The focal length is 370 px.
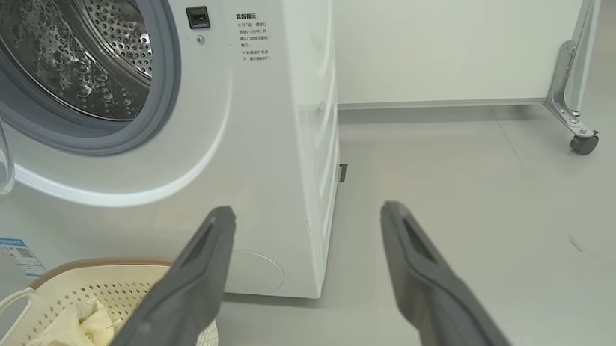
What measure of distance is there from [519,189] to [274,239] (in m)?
0.591

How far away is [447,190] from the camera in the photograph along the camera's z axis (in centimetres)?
84.1

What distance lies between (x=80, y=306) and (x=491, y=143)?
0.962 m

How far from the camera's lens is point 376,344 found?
55.6 centimetres

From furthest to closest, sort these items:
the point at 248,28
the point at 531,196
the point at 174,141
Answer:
the point at 531,196 → the point at 174,141 → the point at 248,28

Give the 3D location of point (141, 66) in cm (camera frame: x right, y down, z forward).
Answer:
(-33.9, -21.9, 74.8)

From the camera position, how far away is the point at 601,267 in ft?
2.050

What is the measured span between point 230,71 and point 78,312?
0.398 metres

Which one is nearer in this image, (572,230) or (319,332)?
(319,332)

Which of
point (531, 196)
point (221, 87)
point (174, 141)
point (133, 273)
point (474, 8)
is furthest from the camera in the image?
point (474, 8)

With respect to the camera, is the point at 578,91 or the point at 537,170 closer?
the point at 537,170

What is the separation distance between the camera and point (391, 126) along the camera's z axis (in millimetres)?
1106

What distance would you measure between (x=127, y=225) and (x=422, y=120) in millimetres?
866

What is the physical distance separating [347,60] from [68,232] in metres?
0.764

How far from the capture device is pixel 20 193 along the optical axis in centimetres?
54.9

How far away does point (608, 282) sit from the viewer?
60.0cm

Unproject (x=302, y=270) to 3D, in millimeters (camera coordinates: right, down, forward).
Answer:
(-10, 145, 559)

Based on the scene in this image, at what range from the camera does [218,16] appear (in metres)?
0.369

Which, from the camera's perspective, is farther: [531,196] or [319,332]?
[531,196]

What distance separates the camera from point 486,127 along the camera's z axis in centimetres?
105.0

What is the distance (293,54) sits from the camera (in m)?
0.379

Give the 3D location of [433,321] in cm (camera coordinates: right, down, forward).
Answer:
(2.5, 3.0, 7.5)

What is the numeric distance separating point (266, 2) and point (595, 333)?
2.080 ft
